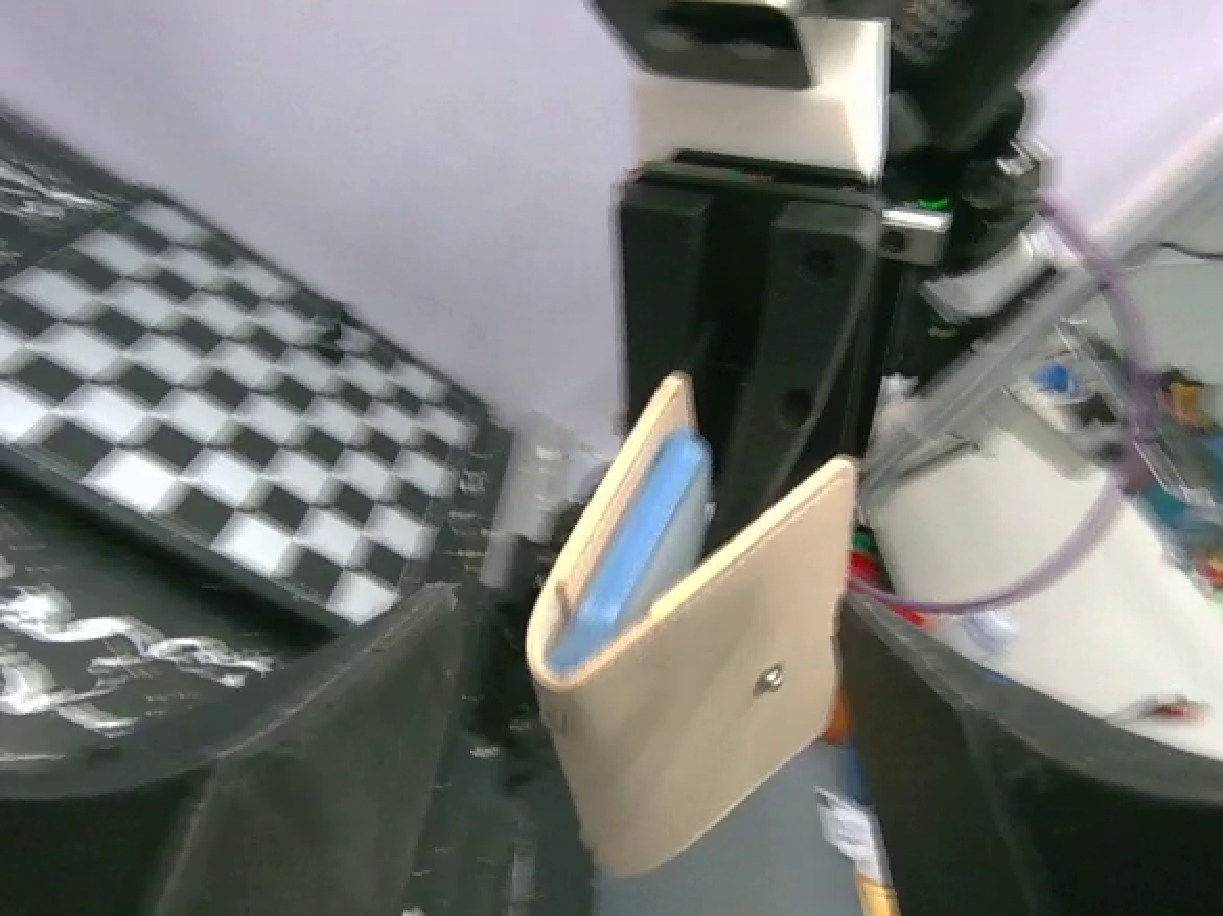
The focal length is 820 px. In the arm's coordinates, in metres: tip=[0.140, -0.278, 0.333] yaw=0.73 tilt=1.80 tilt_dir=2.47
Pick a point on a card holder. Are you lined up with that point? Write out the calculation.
Card holder: at (707, 695)
Going straight down, the gripper lands at: (643, 608)
Offset right in the image ≈ 0.025 m
Offset up in the image ≈ 0.003 m
Image right, in the arm's axes = (cos(yaw), sin(yaw)) = (cos(0.73), sin(0.73)) = (0.745, 0.667)
Image up, in the arm's axes = (-sin(yaw), cos(yaw)) = (-0.667, 0.745)
Move = offset right * image right + offset up * image up = 0.025 * (0.745, 0.667) + 0.003 * (-0.667, 0.745) = (0.017, 0.019) m
Goal = tip + move = (0.140, -0.278) + (0.017, 0.019) = (0.157, -0.259) m
Length of the move = sqrt(0.017^2 + 0.019^2) = 0.025 m
Lined up (within 0.02 m)? 0.025 >= 0.02, so no
